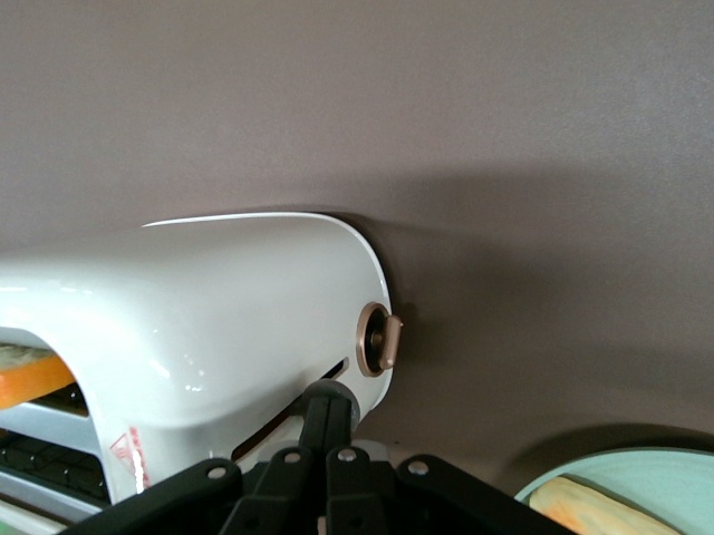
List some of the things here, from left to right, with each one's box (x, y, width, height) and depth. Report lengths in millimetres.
1. orange bread slice: [0, 344, 75, 65], 158 mm
2. white toaster: [0, 213, 401, 309], 139 mm
3. light green plate: [515, 448, 199, 87], 217 mm
4. bread slice: [529, 477, 150, 58], 216 mm

